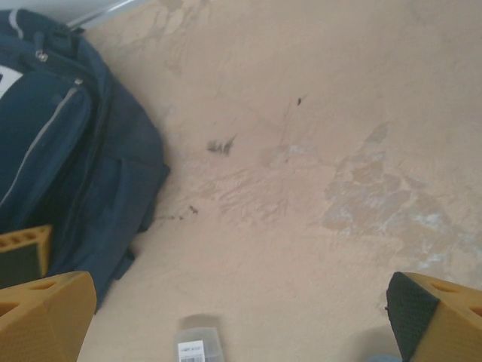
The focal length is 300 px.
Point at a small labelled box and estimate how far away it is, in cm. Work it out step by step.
Pixel: (199, 349)
Opposite edges: (175, 344), (220, 344)
Apparent size = 220 - 175 = 45 px
True size ≈ 4.1 cm
Distance from the camera = focal length * true size / apparent size = 300 * 4.1 / 45 = 27.3 cm
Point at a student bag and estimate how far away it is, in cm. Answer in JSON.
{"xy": [68, 158], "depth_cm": 30.0}
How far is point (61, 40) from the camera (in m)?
0.37
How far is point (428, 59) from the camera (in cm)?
29.6
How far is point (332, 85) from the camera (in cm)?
31.6
